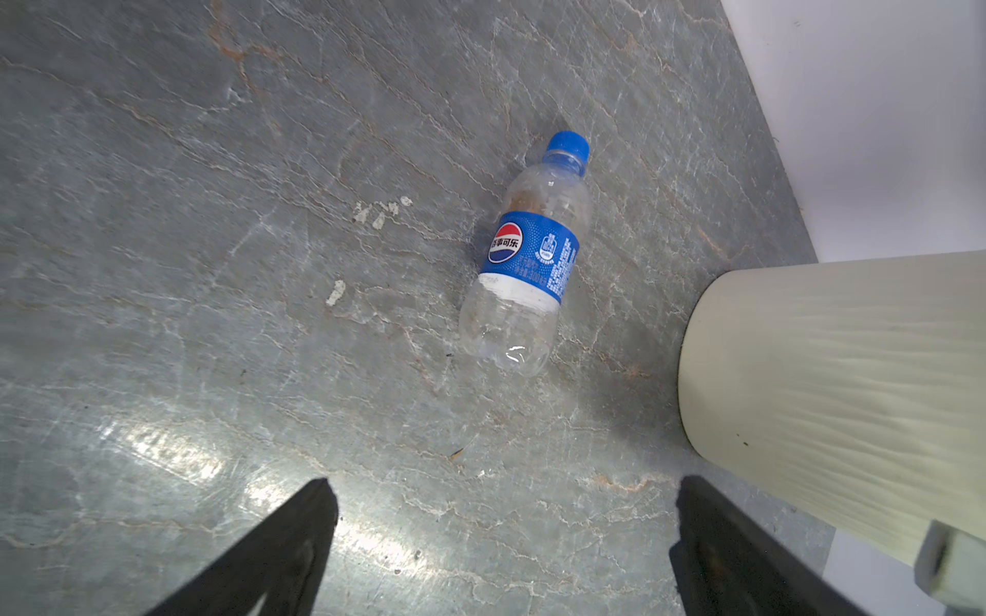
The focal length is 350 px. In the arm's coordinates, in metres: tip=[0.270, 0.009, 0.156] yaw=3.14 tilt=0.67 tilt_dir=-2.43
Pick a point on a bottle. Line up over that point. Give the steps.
Bottle: pixel (508, 317)
Spot straight below the gripper: (376, 379)
Error right in the picture ≈ 0.063 m
Error up in the picture ≈ 0.038 m
Picture right, in the arm's axes = (cos(yaw), sin(yaw)) = (cos(3.14), sin(3.14)) = (-1.000, 0.002)
Picture up, in the arm's axes = (-sin(yaw), cos(yaw)) = (-0.002, -1.000)
Move = error right × picture right + error up × picture up = 0.063 × (-1.000, 0.002) + 0.038 × (-0.002, -1.000) = (-0.063, -0.038) m
New position = tip + move = (0.270, 0.009) + (-0.063, -0.038) = (0.207, -0.029) m
Distance to move = √((-0.063)² + (-0.038)²) = 0.074 m
Lined up already (within 0.02 m)? 0.074 ≥ 0.02, so no
